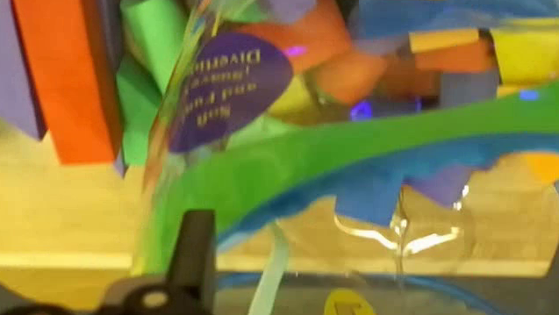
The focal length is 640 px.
Guess how far the point at (140, 158) is from the lens.
[a] 0.299 m [b] 0.133 m [c] 0.448 m [d] 0.199 m
-> [c]
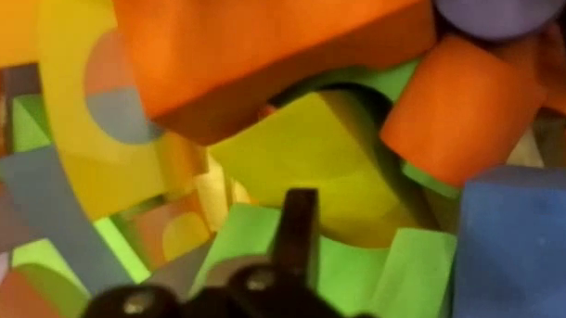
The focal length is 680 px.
Guess how far the point at (450, 114) is from the lens.
[a] 0.351 m [b] 0.249 m [c] 0.177 m
-> [c]
